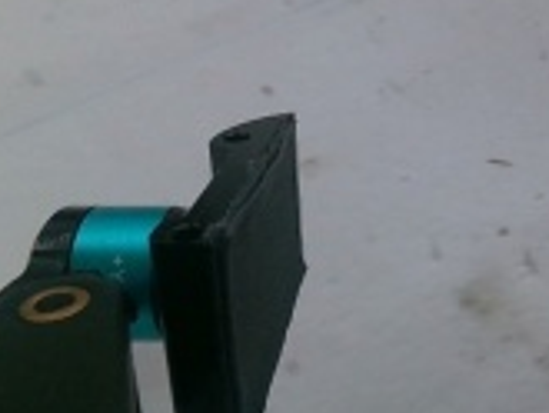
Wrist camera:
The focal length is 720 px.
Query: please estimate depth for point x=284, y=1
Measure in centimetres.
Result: 19.4 centimeters
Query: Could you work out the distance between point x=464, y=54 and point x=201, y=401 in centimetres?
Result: 13.5 centimeters
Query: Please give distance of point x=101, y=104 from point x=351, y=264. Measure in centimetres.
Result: 6.7 centimeters
